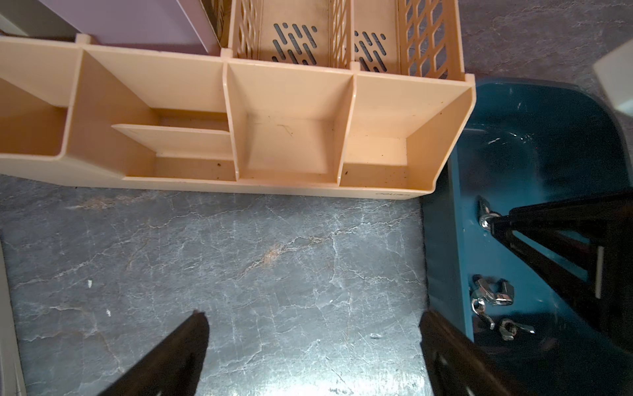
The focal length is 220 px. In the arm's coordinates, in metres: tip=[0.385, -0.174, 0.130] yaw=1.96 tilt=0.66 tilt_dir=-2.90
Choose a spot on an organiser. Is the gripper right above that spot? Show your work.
Organiser: pixel (282, 116)
Going straight down, the gripper lands at: (300, 276)
Gap right in the image ~ -0.017 m
Gap up in the image ~ 0.131 m
Image right, in the arm's axes = (cos(yaw), sin(yaw)) = (cos(1.96), sin(1.96)) = (-0.379, 0.925)
Image up, in the arm's axes = (-sin(yaw), cos(yaw)) = (-0.925, -0.379)
Move = gap right * image right + gap up * image up = -0.017 * (-0.379, 0.925) + 0.131 * (-0.925, -0.379) = (-0.115, -0.065) m
Target = tip + move = (0.385, -0.174) + (-0.115, -0.065) = (0.270, -0.239) m
Distance to move = sqrt((-0.115)**2 + (-0.065)**2) = 0.132 m
Lined up (within 0.02 m)? 0.132 >= 0.02, so no
